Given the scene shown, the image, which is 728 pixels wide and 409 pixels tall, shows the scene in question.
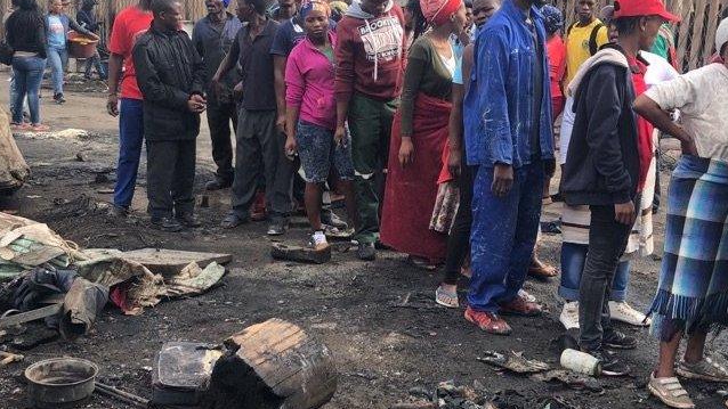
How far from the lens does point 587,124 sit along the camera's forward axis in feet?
13.8

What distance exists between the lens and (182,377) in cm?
392

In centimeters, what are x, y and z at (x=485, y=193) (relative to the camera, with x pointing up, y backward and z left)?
(6, -475, -67)

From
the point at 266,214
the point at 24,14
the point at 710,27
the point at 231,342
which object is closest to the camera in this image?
the point at 231,342

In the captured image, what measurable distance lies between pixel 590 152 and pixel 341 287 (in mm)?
2143

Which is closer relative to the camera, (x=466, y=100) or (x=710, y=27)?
(x=466, y=100)

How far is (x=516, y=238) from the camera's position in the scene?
5052 mm

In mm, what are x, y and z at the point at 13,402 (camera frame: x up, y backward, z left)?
(-898, -3996, 1588)

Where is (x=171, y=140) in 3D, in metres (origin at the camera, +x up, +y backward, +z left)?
(0.50, -6.83, 1.51)

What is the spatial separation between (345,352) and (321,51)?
2.70m

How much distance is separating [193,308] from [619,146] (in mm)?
2717

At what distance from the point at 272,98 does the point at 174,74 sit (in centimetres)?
82

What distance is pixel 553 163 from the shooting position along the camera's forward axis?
491cm

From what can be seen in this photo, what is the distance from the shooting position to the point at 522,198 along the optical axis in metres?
4.95

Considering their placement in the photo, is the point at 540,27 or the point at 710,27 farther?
the point at 710,27

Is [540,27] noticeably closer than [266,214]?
Yes

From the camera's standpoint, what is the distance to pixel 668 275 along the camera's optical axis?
164 inches

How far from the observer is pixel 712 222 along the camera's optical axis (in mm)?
4000

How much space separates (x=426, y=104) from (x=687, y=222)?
2159mm

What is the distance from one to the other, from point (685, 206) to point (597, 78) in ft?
2.45

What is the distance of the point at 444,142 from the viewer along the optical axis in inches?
229

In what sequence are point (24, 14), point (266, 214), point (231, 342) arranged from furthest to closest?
point (24, 14), point (266, 214), point (231, 342)

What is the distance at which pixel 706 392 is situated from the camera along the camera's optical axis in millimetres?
4243
